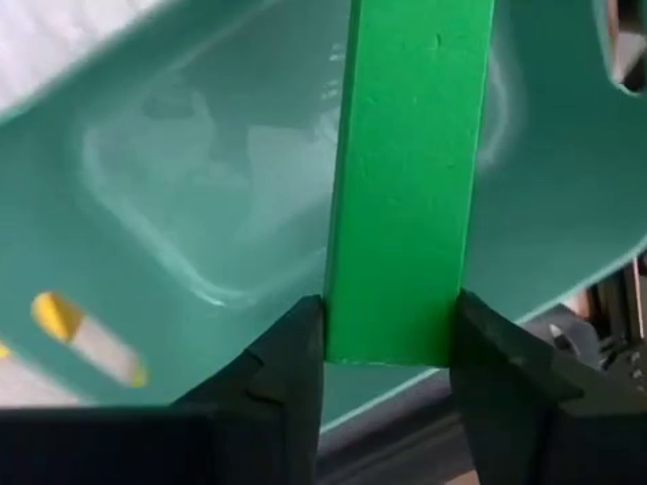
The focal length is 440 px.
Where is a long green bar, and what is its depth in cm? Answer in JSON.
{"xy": [420, 37], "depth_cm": 8.5}
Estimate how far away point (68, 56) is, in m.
0.16
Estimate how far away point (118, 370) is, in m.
0.24
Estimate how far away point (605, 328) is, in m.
0.28
